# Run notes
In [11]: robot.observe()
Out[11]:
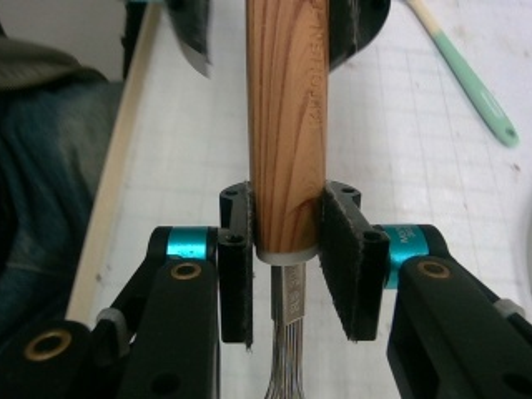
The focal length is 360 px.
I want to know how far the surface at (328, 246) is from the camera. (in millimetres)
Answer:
87mm
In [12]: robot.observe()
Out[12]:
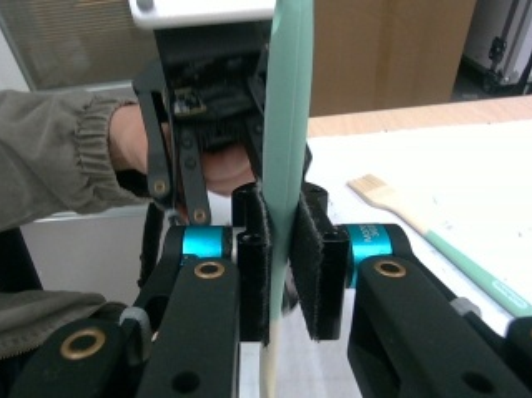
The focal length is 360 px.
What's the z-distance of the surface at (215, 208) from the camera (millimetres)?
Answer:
374mm
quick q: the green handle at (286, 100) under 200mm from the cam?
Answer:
Yes
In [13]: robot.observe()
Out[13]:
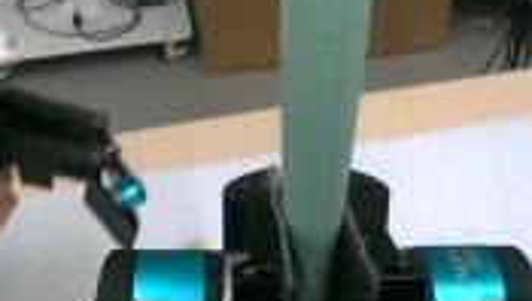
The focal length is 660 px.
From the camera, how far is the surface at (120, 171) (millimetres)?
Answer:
325mm
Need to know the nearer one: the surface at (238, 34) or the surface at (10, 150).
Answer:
The surface at (10, 150)
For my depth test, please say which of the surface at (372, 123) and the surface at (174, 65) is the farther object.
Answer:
The surface at (174, 65)
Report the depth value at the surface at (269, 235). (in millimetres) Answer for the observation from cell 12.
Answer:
86mm
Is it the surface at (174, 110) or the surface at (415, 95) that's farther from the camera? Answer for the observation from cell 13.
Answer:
The surface at (174, 110)
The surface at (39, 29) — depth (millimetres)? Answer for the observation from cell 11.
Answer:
1102mm
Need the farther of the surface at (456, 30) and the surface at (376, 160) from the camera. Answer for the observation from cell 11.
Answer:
The surface at (456, 30)
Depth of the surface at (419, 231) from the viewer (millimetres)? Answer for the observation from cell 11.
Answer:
76mm
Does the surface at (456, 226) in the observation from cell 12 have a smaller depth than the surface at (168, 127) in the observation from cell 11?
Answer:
No
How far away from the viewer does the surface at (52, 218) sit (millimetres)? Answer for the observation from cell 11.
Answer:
290mm
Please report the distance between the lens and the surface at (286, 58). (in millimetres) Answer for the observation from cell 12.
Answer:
71mm
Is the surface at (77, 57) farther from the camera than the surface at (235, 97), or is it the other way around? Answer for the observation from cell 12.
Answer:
The surface at (77, 57)
